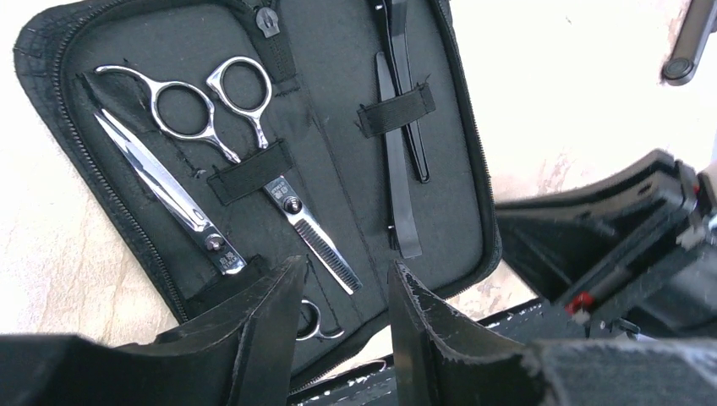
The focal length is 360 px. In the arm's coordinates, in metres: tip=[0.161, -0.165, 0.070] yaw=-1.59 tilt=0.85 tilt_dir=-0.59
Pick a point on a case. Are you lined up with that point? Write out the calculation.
Case: at (330, 127)
Where the gripper would land, going straight down: (291, 236)
Offset right in the picture ≈ 0.023 m
Offset up in the picture ≈ 0.058 m
Picture right, in the arm's axes = (cos(yaw), sin(yaw)) = (cos(-1.59), sin(-1.59)) = (-0.019, -1.000)
Picture up, in the arm's axes = (-sin(yaw), cos(yaw)) = (1.000, -0.019)
Move = offset right × picture right + offset up × picture up = 0.023 × (-0.019, -1.000) + 0.058 × (1.000, -0.019) = (0.058, -0.024) m
New position = tip + move = (0.161, -0.165) + (0.058, -0.024) = (0.219, -0.189) m
Distance to move = √(0.058² + (-0.024)²) = 0.063 m
Lined up (within 0.02 m)? 0.063 ≥ 0.02, so no
